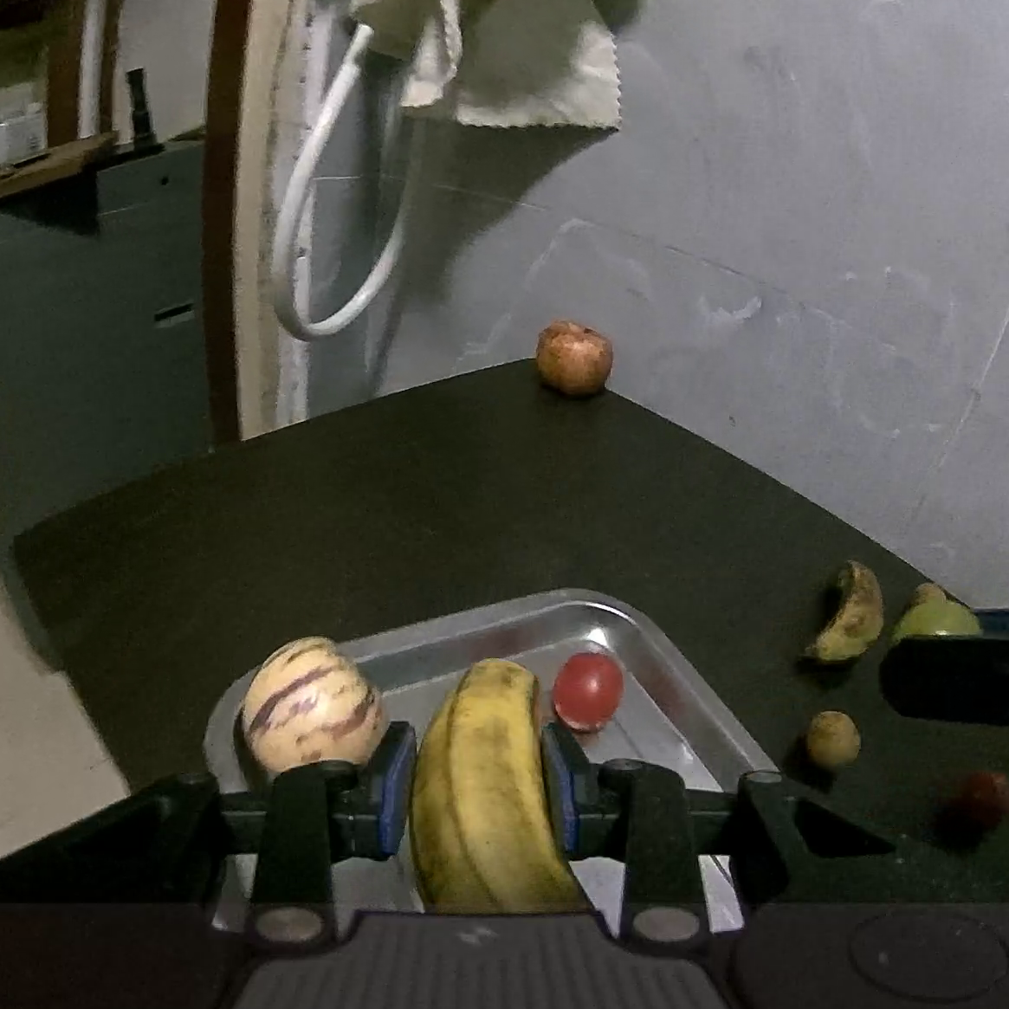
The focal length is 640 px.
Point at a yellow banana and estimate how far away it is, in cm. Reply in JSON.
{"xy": [485, 788], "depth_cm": 12.8}
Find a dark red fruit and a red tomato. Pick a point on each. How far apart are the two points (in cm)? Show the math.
Dark red fruit: pixel (979, 801), depth ≈ 23.2 cm
Red tomato: pixel (589, 690), depth ≈ 25.4 cm
Gap in the image plane ≈ 21.3 cm
Depth gap = 25.4 - 23.2 = 2.2 cm
Total distance = sqrt(gap in the image plane^2 + depth gap^2) = sqrt(21.3^2 + 2.2^2) = 21.4 cm
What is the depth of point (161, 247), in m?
0.820
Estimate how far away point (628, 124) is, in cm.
41.9
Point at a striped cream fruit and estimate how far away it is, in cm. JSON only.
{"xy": [312, 706], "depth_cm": 20.0}
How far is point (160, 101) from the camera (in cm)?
91.7
